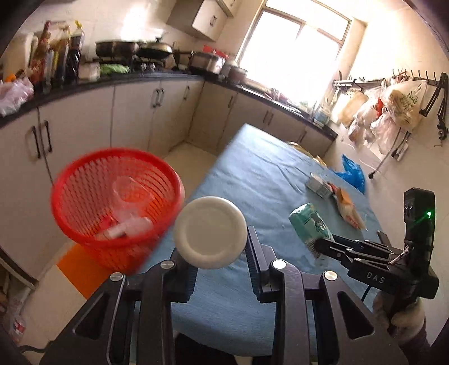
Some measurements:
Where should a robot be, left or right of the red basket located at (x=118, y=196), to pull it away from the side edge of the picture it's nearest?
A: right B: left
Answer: A
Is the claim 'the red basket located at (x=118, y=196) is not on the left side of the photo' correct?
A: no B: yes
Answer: A
